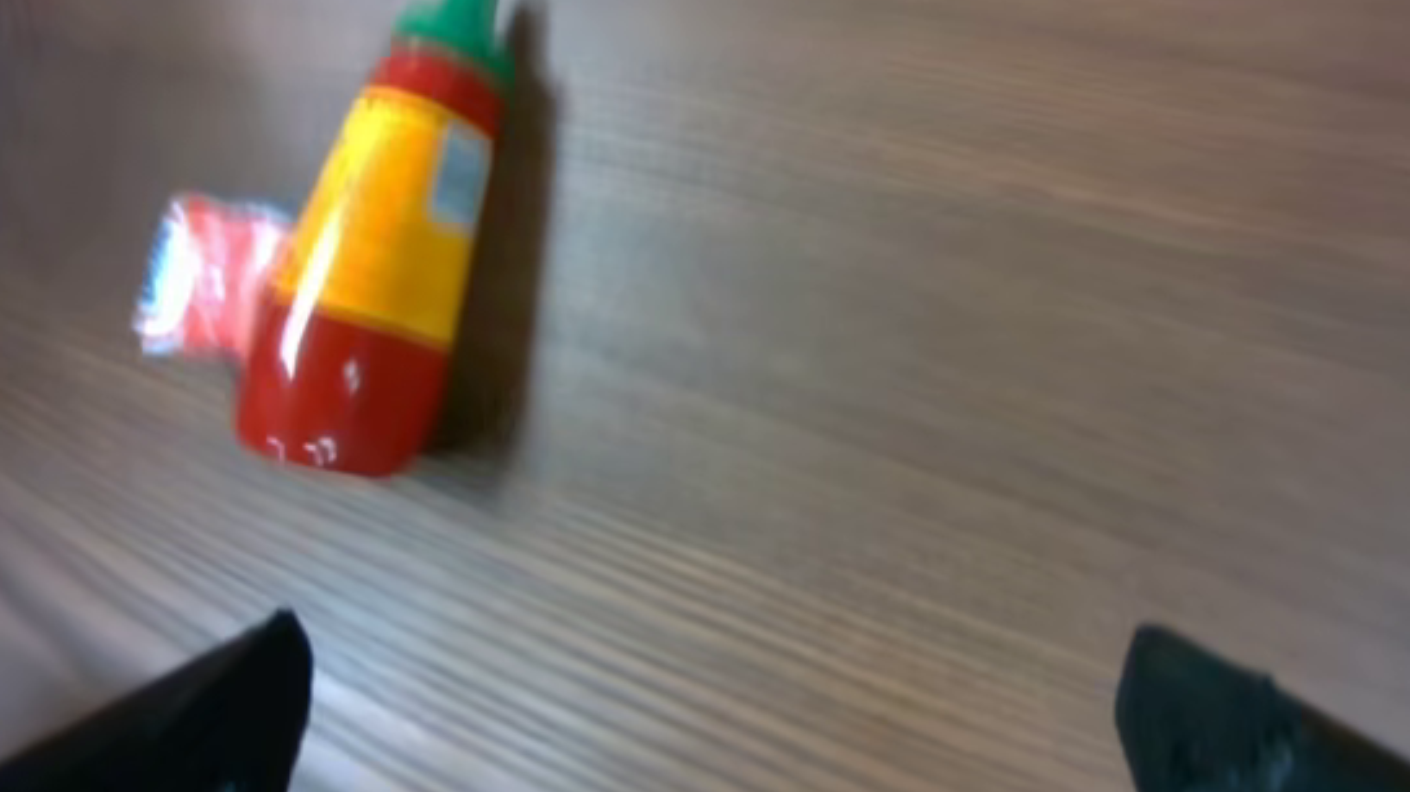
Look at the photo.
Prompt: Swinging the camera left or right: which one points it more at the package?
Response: left

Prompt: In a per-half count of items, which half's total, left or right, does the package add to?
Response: left

